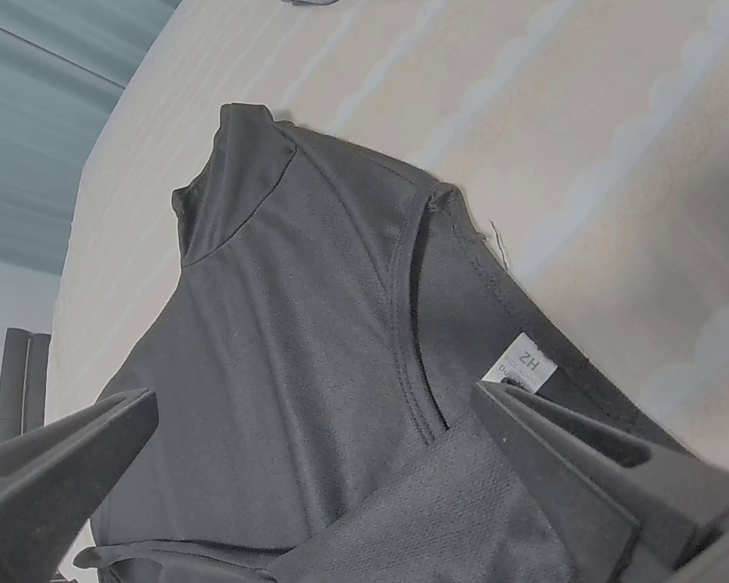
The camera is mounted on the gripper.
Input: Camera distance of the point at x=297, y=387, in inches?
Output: Estimated at 8.0 in.
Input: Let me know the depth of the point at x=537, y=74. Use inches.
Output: Maybe 5.8 in.
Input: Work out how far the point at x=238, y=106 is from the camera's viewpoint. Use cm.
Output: I'd estimate 26.8 cm.
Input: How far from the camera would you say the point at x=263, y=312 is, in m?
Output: Depth: 0.228 m.
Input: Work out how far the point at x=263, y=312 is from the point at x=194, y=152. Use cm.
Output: About 26.5 cm.
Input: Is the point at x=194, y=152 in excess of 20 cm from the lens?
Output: yes
